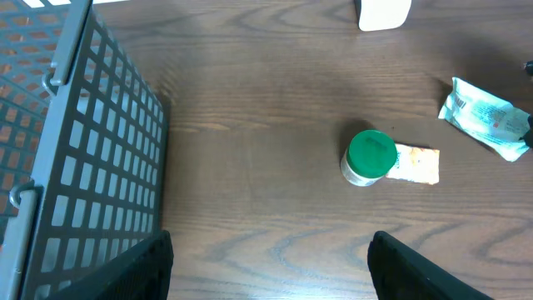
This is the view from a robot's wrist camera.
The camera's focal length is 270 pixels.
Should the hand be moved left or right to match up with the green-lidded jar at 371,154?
right

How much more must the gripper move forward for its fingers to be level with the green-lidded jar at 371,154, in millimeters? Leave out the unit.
257

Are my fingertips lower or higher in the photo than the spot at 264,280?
higher

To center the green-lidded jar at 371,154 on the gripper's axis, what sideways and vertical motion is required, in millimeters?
right: 140; down: 95

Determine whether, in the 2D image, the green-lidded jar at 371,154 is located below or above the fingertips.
above

